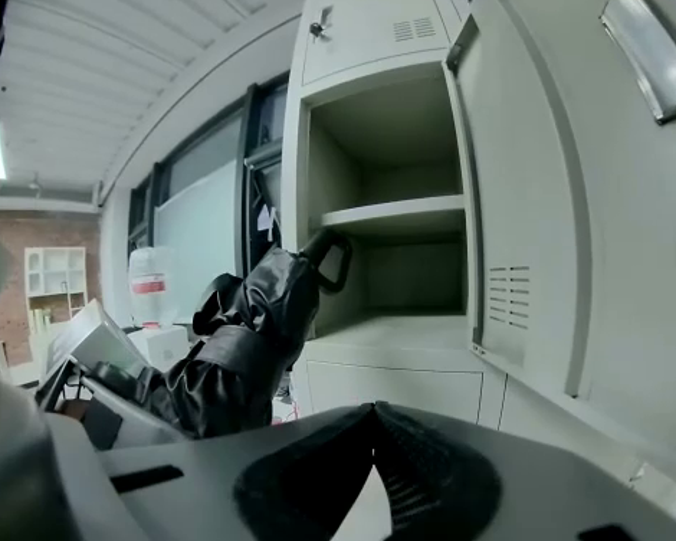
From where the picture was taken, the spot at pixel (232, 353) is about 12.5cm away.
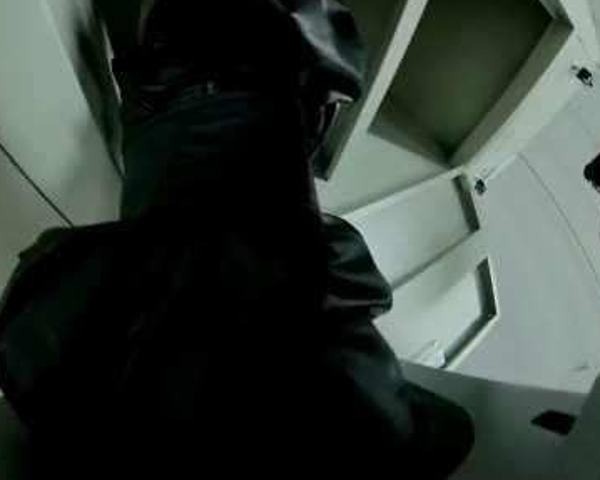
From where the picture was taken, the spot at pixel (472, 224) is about 36.6cm away.
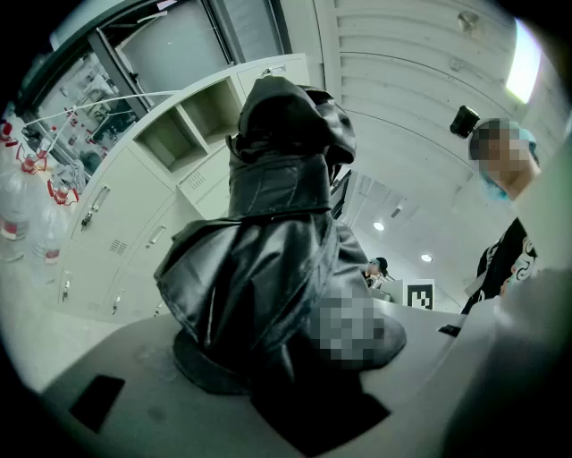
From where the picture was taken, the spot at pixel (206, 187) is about 45.0cm away.
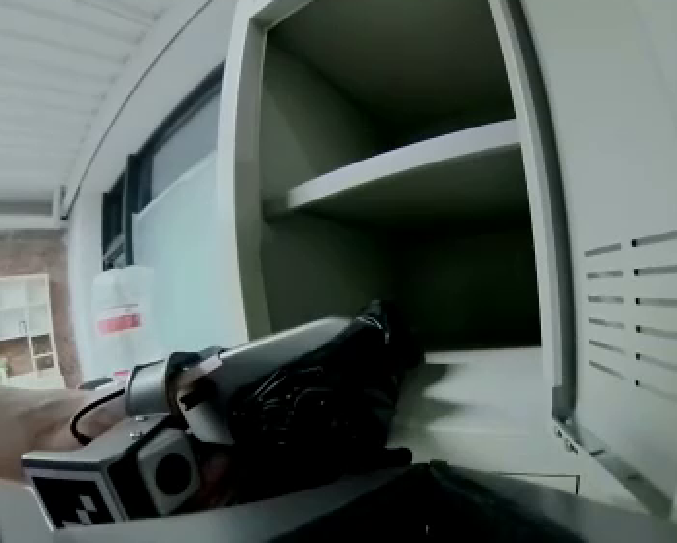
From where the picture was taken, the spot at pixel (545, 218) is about 12.4cm away.
